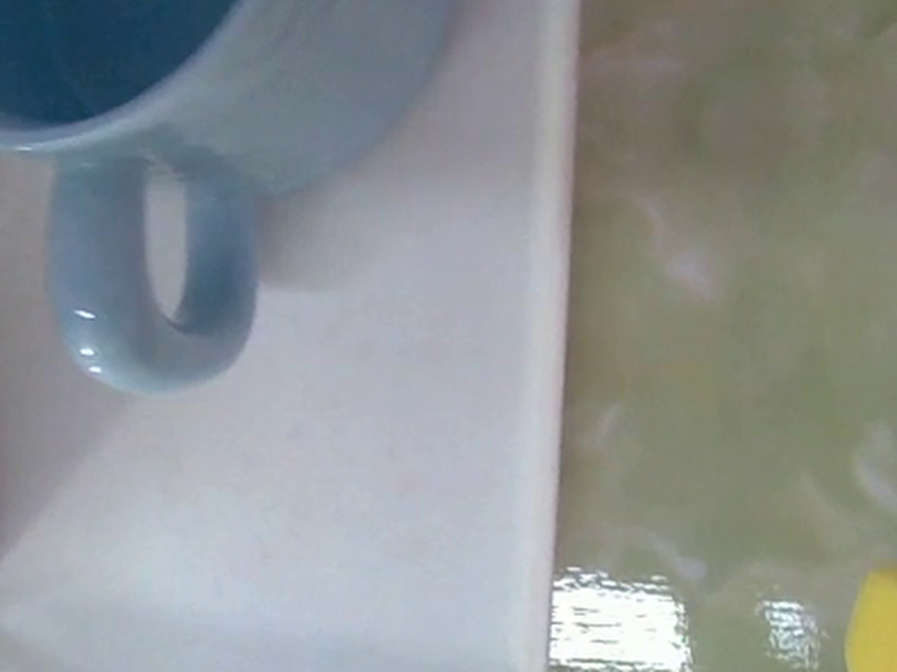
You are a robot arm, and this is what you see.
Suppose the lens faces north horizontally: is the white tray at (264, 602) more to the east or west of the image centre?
west
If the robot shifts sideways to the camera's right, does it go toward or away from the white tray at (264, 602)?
away from
